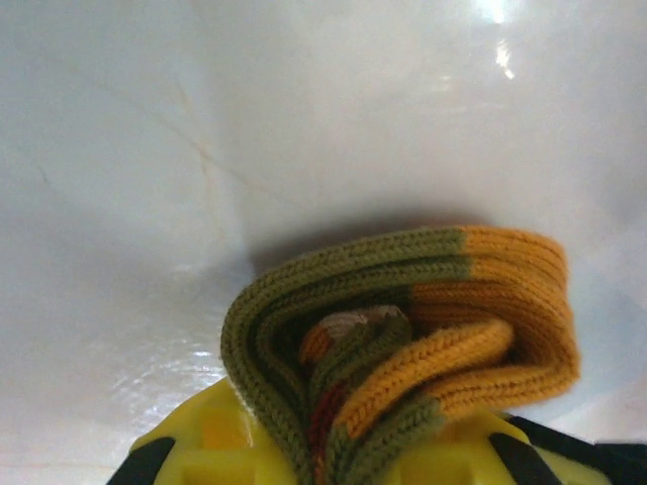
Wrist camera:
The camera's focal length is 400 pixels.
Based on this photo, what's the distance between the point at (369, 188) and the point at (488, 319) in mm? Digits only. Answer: 41
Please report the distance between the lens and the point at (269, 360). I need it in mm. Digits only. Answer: 79
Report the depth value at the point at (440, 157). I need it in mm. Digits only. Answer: 64
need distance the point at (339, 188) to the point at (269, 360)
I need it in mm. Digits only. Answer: 39
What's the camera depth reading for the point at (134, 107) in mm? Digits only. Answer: 46
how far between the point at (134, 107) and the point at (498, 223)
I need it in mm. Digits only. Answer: 68
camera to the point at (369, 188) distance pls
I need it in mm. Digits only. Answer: 64
